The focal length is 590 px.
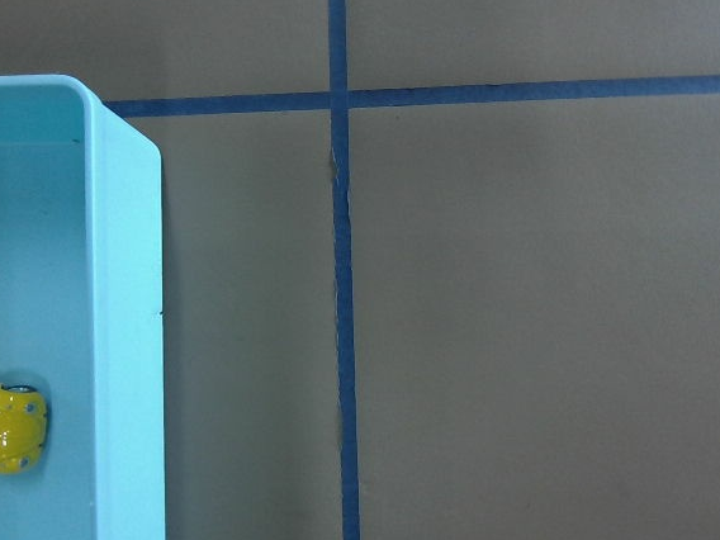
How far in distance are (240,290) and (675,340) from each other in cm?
25.7

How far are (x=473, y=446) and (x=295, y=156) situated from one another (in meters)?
0.202

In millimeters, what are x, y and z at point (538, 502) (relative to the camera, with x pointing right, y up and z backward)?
(105, -138, -351)

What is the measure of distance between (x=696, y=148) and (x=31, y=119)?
36.3 centimetres

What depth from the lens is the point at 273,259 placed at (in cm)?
34.8

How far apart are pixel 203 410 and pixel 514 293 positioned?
0.198 meters

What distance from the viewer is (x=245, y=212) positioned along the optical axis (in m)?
0.347

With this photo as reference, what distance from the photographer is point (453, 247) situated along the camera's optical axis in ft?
1.131

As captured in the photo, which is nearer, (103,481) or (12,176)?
(103,481)

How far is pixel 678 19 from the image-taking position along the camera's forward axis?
33.4 centimetres

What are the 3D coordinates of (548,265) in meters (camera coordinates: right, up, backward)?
(0.110, 0.003, -0.344)

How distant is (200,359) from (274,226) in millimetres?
92

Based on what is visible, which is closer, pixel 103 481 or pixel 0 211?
pixel 103 481

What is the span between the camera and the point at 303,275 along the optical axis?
0.348 metres

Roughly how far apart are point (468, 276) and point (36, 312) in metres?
0.259

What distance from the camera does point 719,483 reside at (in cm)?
34.7

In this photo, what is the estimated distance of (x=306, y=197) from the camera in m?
0.346

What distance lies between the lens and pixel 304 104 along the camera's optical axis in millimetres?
343

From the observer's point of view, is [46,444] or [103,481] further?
[46,444]

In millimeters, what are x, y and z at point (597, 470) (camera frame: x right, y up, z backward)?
(140, -118, -349)

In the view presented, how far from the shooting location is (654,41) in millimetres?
335
